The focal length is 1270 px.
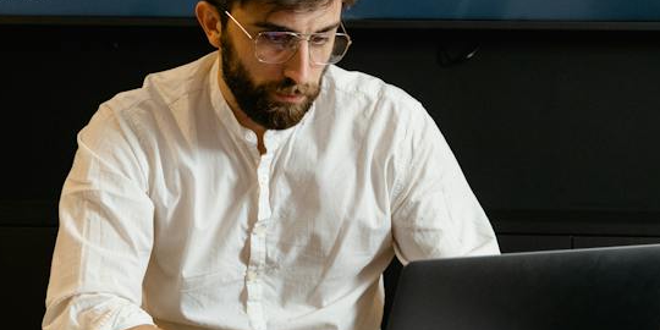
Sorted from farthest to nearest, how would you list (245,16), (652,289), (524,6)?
(524,6) > (245,16) > (652,289)

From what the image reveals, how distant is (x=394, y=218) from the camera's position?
206 cm

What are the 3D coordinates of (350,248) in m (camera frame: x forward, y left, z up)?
(2.03, -0.03, -0.13)

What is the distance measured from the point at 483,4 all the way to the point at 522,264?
67.1 inches

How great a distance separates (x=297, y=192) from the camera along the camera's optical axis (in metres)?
2.03

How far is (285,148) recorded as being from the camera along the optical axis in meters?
2.02

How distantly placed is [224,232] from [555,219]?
106cm

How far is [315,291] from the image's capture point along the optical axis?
6.66 feet

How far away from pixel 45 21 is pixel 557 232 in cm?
124

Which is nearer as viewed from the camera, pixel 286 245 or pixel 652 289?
pixel 652 289

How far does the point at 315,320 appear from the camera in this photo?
2.01 m

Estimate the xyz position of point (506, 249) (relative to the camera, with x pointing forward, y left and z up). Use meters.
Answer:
(2.77, -0.38, -0.18)

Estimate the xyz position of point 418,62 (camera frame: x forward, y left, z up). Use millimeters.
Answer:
(3054, -212, 244)

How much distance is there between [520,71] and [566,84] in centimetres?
12

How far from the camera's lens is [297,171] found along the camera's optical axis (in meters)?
2.03

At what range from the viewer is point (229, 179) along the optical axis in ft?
6.60

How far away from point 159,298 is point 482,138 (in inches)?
49.3

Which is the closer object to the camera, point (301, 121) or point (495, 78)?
point (301, 121)

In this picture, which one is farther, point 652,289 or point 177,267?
point 177,267

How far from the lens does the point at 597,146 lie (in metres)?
3.09

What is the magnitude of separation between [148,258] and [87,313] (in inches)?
8.3

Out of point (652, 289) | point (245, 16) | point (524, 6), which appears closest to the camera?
point (652, 289)

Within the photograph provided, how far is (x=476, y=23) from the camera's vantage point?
291 centimetres
